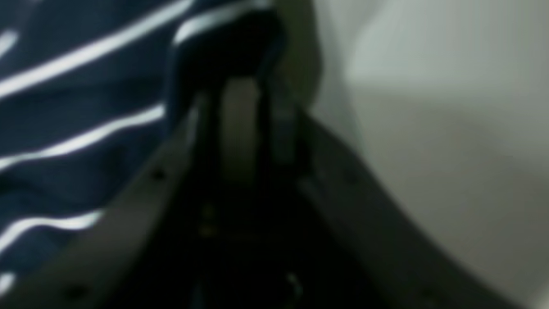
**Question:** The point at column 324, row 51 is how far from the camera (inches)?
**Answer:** ~4.9 in

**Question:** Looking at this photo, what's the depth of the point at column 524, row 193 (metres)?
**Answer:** ~0.109 m

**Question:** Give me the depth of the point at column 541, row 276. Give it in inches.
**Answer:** ~4.3 in

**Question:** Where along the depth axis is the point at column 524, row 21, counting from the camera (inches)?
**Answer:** ~4.3 in

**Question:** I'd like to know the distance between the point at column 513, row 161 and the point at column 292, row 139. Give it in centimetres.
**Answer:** ~5.6 cm

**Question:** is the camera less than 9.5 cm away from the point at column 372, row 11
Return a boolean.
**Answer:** false

